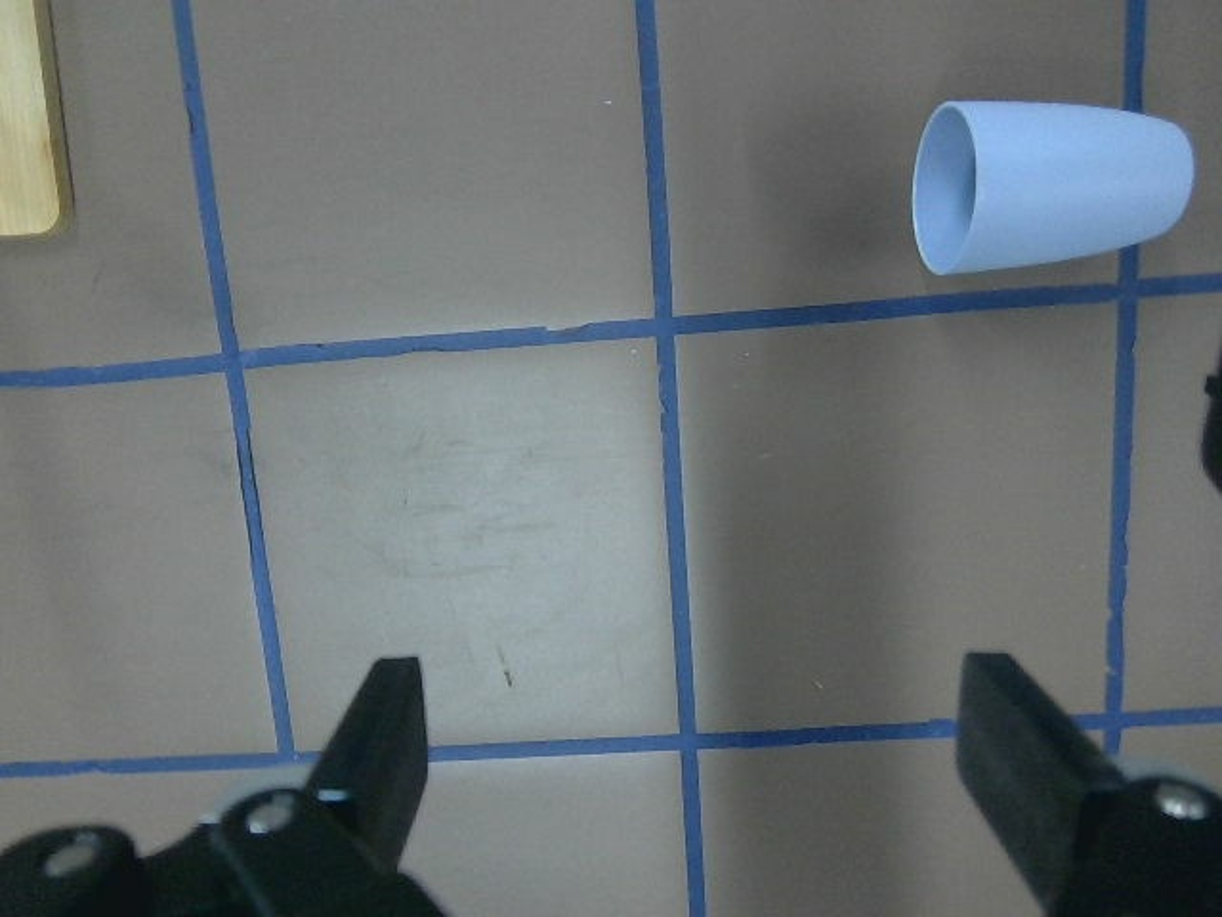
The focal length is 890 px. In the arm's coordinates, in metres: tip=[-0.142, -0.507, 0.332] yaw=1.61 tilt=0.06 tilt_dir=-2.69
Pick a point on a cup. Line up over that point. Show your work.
Cup: at (1020, 182)
Spot straight below the gripper: (678, 436)
Offset right in the picture ≈ 0.150 m
Offset up in the picture ≈ 0.119 m
Picture right, in the arm's axes = (cos(yaw), sin(yaw)) = (cos(1.61), sin(1.61)) = (-0.039, 0.999)
Picture up, in the arm's axes = (-sin(yaw), cos(yaw)) = (-0.999, -0.039)
Move = offset right × picture right + offset up × picture up = 0.150 × (-0.039, 0.999) + 0.119 × (-0.999, -0.039) = (-0.125, 0.145) m
Target = tip + move = (-0.142, -0.507) + (-0.125, 0.145) = (-0.267, -0.362) m
Length of the move = √((-0.125)² + 0.145²) = 0.191 m
Lined up to begin with (within 0.02 m)? 0.191 ≥ 0.02, so no
